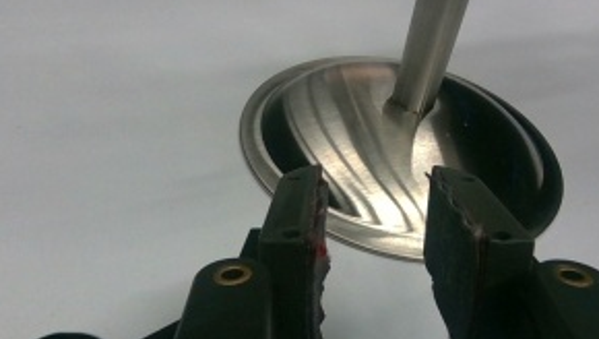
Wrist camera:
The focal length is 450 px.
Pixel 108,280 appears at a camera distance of 6 in.
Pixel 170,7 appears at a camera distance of 12 in.
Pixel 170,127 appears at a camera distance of 8 in.
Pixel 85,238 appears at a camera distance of 6 in.
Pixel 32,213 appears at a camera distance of 6 in.
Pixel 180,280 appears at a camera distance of 6 in.
